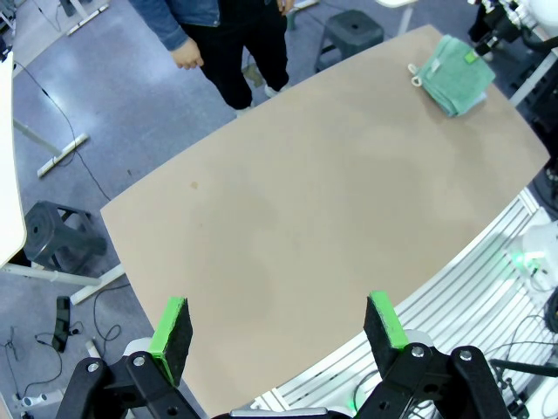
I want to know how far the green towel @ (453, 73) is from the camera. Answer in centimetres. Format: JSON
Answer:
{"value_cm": 67}
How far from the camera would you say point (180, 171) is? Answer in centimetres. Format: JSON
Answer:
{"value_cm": 77}
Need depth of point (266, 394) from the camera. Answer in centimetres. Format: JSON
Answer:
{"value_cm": 73}
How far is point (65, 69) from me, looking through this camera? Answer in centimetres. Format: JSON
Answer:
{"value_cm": 209}
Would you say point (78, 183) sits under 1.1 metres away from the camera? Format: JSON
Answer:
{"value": false}
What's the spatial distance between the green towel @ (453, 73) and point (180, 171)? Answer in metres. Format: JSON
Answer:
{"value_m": 0.75}
